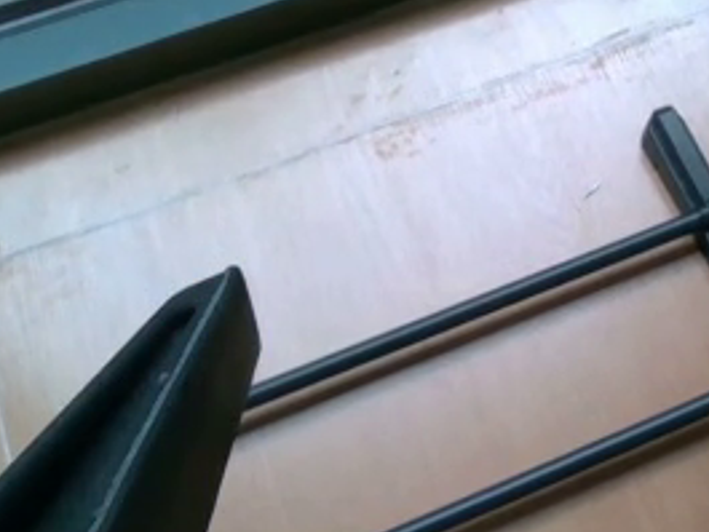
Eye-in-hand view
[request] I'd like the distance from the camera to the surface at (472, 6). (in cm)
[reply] 94.2 cm
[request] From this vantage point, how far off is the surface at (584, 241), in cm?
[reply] 80.9 cm
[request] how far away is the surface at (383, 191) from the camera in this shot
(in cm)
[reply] 86.4 cm
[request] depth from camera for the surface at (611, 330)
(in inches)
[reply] 30.3 in
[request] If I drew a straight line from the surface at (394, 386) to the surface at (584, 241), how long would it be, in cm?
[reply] 22.5 cm
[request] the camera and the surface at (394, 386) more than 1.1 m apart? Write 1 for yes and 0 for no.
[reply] 0
